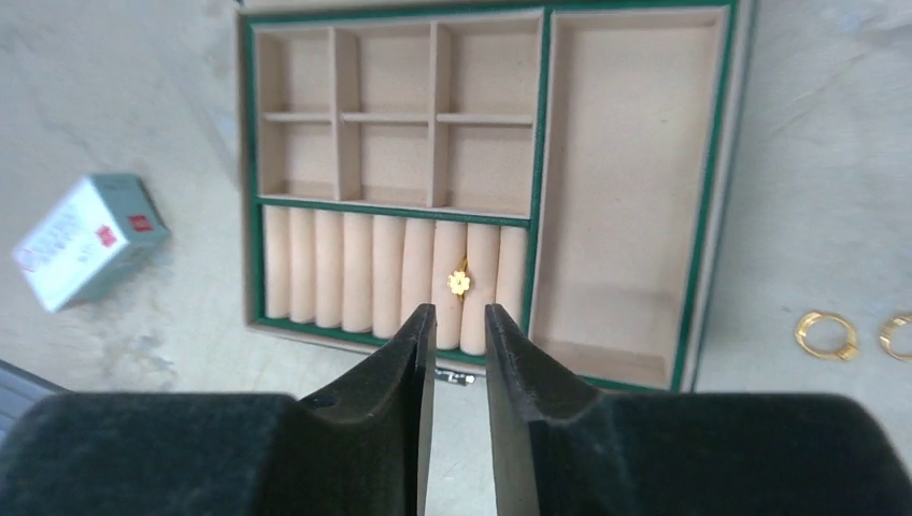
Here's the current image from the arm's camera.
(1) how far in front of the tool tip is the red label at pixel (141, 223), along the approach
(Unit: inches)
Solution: 5.8
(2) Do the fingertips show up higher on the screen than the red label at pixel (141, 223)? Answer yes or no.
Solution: no
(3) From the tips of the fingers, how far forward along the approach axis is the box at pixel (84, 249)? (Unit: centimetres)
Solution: 13.1
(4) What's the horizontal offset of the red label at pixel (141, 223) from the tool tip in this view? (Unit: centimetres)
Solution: left: 22.8
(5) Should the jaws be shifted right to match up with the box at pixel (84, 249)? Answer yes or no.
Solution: no
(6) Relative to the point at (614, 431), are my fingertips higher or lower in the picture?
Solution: higher
